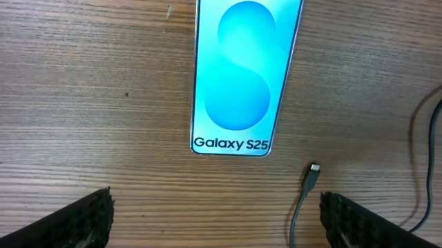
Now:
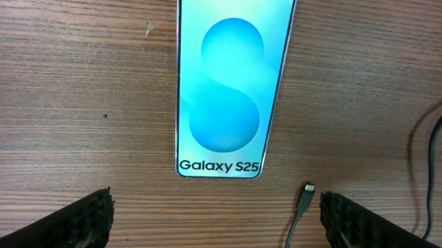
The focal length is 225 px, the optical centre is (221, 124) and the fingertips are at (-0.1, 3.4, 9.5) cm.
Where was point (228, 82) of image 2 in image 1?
[242, 63]
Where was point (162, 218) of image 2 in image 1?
[176, 195]
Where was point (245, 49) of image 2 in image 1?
[258, 31]
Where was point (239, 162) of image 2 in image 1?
[250, 140]
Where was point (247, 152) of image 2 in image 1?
[258, 130]
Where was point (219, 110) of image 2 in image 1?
[233, 89]
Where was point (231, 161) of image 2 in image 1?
[242, 139]
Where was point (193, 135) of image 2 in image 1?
[207, 113]
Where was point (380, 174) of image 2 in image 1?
[383, 156]
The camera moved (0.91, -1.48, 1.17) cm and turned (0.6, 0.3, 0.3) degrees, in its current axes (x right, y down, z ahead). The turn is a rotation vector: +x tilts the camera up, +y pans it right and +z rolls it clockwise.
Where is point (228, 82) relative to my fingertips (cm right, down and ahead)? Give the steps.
In image 1: (242, 63)
Lens distortion: small
Corrected for the turn = (242, 63) rotated by (-0.6, -0.3, -0.3) degrees = (240, 65)
Disparity in y = 65 - 82 = -17 px
Pixels from centre = 65 - 124 = -59 px
Depth = (focal length * move down - pixels from centre * move ahead) / disparity = (225 * (-1.48) - (-59) * 1.17) / (-17) = (-333 - (-69.03)) / (-17) = -263.97 / (-17) = 15.5 cm
Right of the camera = (x - centre x) * depth / focal length = (228 - 221) * 15.5 / 225 = 0.5 cm
Down from the camera = (y - centre y) * depth / focal length = (82 - 124) * 15.5 / 225 = -2.9 cm
Offset = (right, down, depth) - fingertips = (0.5, -2.9, 15.5) - (-0.1, 3.4, 9.5) = (0.6, -6.3, 6.0) cm
If I closed now, would that point be between the fingertips? no
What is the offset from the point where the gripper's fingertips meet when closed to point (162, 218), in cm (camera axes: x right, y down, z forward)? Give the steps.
In image 1: (176, 195)
Lens distortion: small
Corrected for the turn = (176, 195) rotated by (-0.6, -0.3, -0.3) degrees = (175, 198)
Disparity in y = 198 - 218 = -20 px
Pixels from centre = 198 - 124 = 74 px
Depth = (focal length * move down - pixels from centre * move ahead) / disparity = (225 * (-1.48) - 74 * 1.17) / (-20) = (-333 - 86.58) / (-20) = -419.58 / (-20) = 21.0 cm
Right of the camera = (x - centre x) * depth / focal length = (162 - 221) * 21.0 / 225 = -5.5 cm
Down from the camera = (y - centre y) * depth / focal length = (218 - 124) * 21.0 / 225 = 8.8 cm
Offset = (right, down, depth) - fingertips = (-5.5, 8.8, 21.0) - (-0.1, 3.4, 9.5) = (-5.4, 5.4, 11.5) cm
If I closed now, would that point be between the fingertips? no
